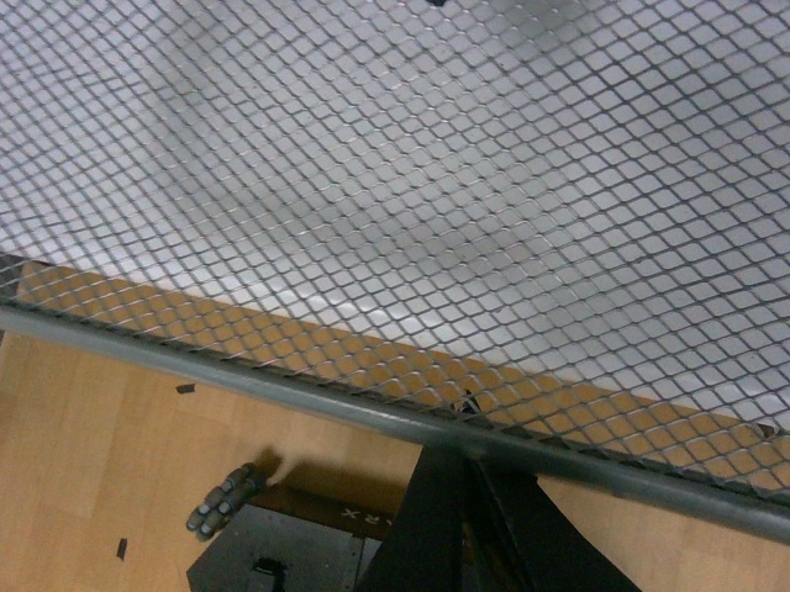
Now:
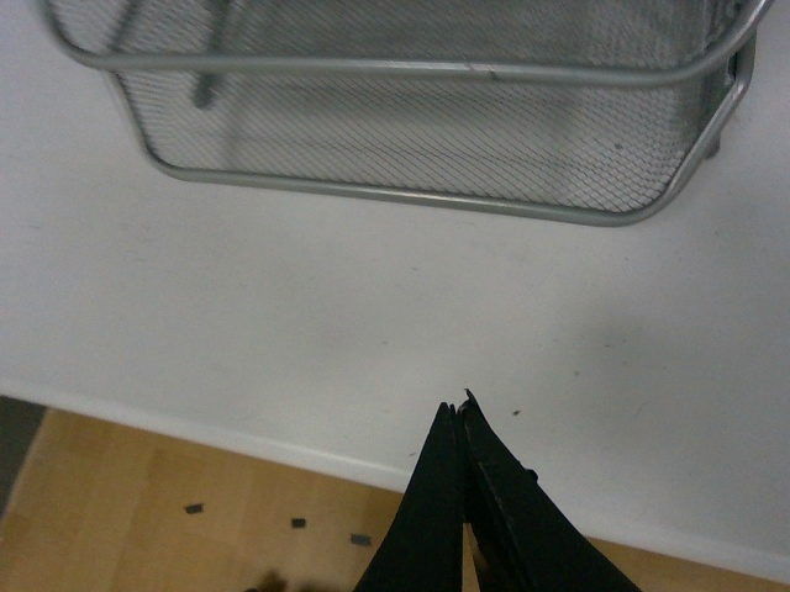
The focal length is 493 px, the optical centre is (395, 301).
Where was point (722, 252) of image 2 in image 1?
out of view
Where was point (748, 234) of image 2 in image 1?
out of view
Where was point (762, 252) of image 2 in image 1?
out of view
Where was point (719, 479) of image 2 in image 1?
out of view
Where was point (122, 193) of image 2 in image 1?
out of view
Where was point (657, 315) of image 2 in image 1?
out of view
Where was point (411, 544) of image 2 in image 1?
on the gripper
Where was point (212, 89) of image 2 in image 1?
out of view
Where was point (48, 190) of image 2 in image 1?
out of view
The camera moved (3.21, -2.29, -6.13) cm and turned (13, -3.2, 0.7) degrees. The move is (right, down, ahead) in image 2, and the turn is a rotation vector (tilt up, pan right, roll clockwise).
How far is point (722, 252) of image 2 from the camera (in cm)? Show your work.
In image 1: out of view, so can't triangulate
Depth by eye: about 21.7 cm
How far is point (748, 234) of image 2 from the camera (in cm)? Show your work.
In image 1: out of view, so can't triangulate
Depth by eye: about 21.6 cm
